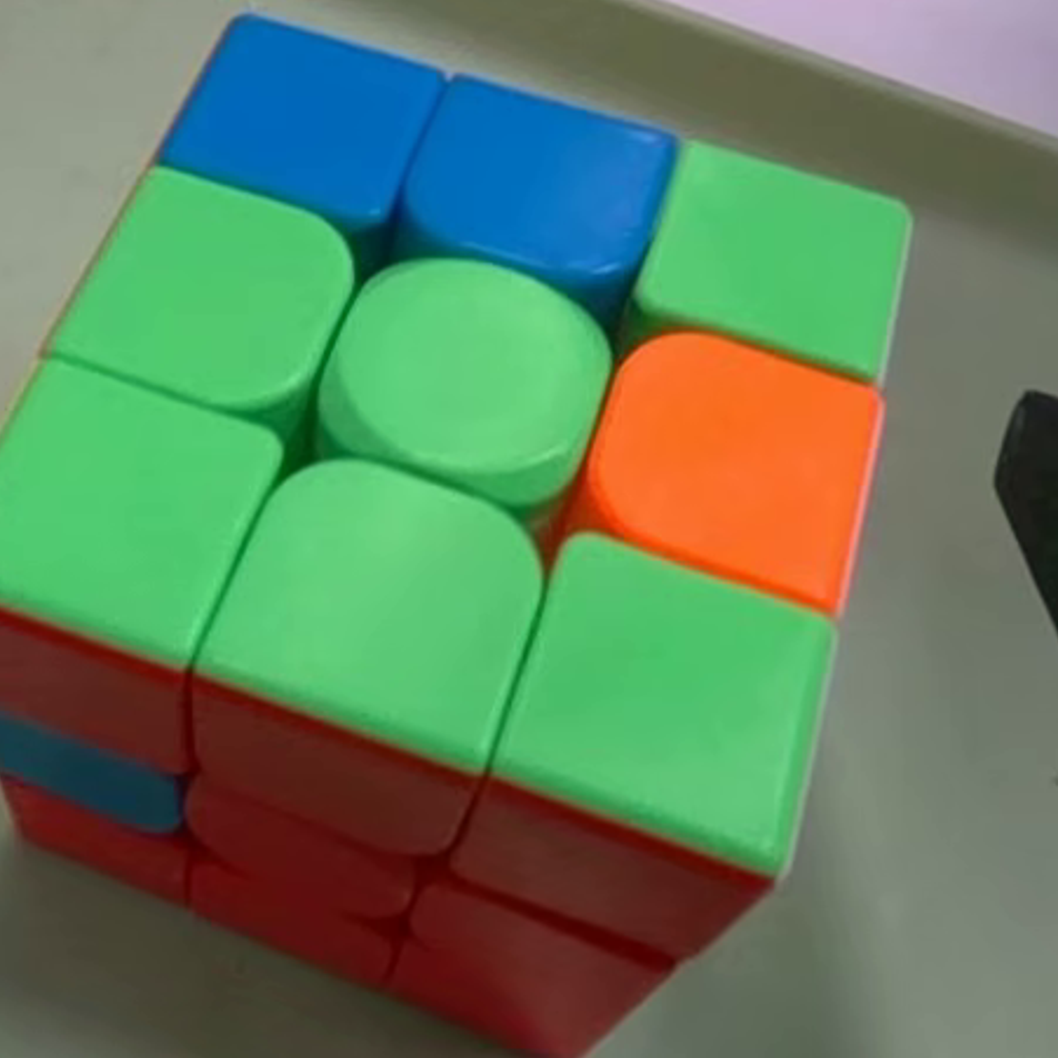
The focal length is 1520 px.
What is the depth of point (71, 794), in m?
0.121
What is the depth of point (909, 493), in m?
0.168
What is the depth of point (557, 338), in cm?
10.4
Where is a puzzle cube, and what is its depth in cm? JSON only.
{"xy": [444, 468], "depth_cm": 9.9}
